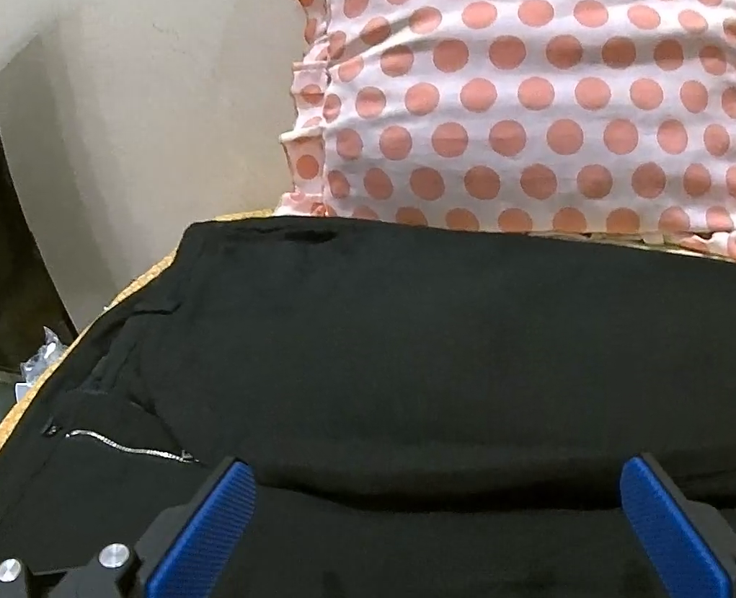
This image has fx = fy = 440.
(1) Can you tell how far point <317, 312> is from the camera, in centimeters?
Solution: 28 centimeters.
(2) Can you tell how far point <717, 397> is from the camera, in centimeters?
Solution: 15 centimeters.
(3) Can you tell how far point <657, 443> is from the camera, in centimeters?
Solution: 14 centimeters.
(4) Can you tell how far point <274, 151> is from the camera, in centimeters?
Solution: 54 centimeters.
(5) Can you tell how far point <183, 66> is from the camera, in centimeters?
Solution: 51 centimeters.
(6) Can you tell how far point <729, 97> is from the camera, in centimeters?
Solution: 25 centimeters.
